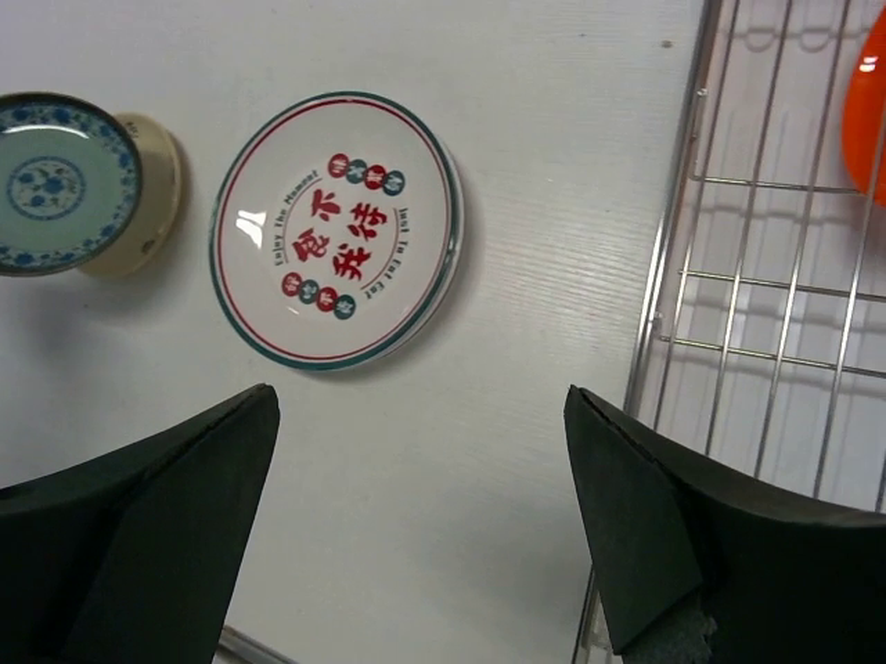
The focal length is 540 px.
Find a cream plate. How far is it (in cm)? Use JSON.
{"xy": [337, 228], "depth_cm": 39.7}
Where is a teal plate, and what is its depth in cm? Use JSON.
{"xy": [69, 159], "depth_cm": 41.6}
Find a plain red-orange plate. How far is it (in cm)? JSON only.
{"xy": [865, 97], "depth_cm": 27.8}
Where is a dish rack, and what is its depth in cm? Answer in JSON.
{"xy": [757, 370], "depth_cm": 30.1}
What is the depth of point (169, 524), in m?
0.091
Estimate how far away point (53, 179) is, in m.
0.413
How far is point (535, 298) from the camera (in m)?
0.359
